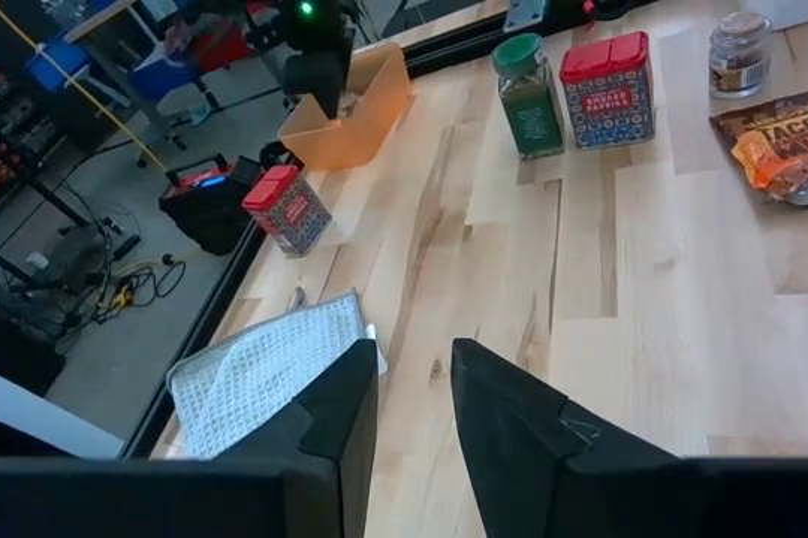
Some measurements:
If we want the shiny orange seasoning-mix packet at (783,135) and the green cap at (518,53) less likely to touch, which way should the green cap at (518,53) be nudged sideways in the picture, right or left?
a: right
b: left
b
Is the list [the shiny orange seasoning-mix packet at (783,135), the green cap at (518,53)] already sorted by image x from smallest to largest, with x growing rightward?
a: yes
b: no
b
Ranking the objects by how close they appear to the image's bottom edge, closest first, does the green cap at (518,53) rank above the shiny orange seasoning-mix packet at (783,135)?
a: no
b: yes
a
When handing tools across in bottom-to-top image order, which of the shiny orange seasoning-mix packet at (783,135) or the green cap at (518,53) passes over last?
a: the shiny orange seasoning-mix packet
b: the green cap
b
